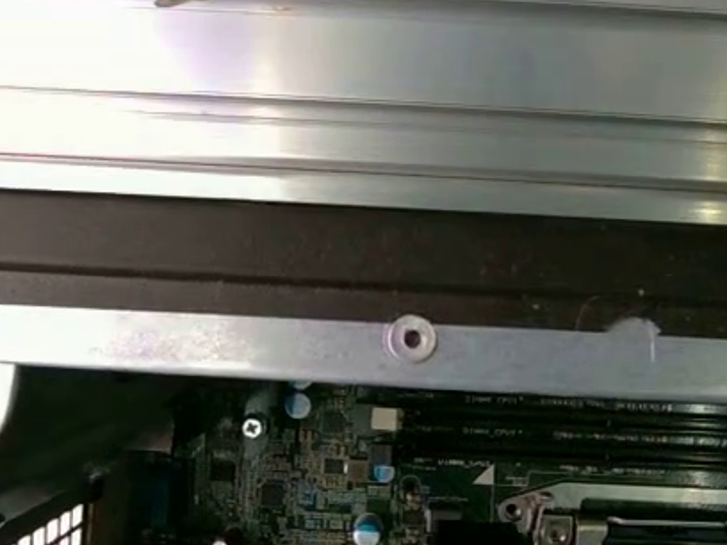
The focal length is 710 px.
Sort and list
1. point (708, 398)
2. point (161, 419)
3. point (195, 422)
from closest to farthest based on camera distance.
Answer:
point (708, 398), point (161, 419), point (195, 422)

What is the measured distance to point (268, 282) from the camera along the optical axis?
2.93 inches

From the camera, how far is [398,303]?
7.3cm

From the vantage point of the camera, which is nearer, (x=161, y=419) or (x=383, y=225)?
(x=383, y=225)

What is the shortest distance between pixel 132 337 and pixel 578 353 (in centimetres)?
4.7

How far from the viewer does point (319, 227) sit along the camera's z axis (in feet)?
0.240

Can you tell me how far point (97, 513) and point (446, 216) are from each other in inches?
6.38

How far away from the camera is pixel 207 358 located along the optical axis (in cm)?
7.5

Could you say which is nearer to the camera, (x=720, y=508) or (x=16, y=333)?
(x=16, y=333)

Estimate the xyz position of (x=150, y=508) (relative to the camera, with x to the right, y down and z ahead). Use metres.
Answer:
(-0.063, 0.071, 0.218)

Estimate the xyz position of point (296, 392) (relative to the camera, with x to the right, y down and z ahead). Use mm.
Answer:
(-20, 37, 219)

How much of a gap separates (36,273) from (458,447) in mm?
164

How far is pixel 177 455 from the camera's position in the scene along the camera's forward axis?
22.6 centimetres

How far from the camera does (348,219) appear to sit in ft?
0.239

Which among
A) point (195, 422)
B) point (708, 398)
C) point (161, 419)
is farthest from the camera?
point (195, 422)

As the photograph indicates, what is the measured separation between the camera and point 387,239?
73 mm

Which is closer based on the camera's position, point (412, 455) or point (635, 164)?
point (412, 455)

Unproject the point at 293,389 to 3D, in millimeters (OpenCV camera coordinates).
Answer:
(-21, 36, 220)

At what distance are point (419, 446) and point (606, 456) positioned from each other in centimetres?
5.8

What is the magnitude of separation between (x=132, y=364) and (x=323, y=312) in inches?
0.82

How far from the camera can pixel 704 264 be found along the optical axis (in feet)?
0.230

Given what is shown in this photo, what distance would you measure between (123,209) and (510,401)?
6.53 inches

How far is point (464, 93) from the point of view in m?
0.248
